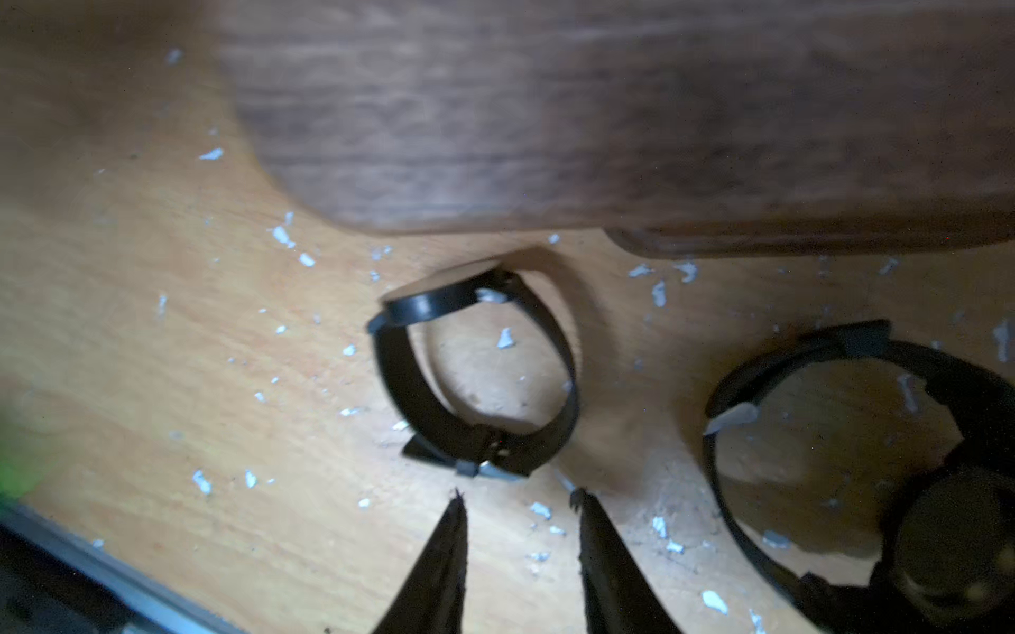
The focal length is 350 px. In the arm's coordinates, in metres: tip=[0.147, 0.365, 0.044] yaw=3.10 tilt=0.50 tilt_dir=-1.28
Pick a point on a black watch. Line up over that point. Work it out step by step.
Black watch: pixel (478, 379)
Where the gripper would land: (526, 483)
Gap right in the picture: about -0.022 m
Gap up in the picture: about 0.028 m
Picture right, in the arm's axes = (cos(yaw), sin(yaw)) = (cos(3.10), sin(3.10)) = (-0.999, 0.042)
Picture up, in the arm's axes = (-sin(yaw), cos(yaw)) = (-0.042, -0.999)
Move = gap right * picture right + gap up * picture up = -0.022 * (-0.999, 0.042) + 0.028 * (-0.042, -0.999) = (0.021, -0.029) m
New position = tip + move = (0.147, 0.365) + (0.021, -0.029) = (0.168, 0.336) m
Distance to move = sqrt(0.021^2 + (-0.029)^2) = 0.036 m
Lined up before the move (within 0.02 m)? 0.036 >= 0.02, so no
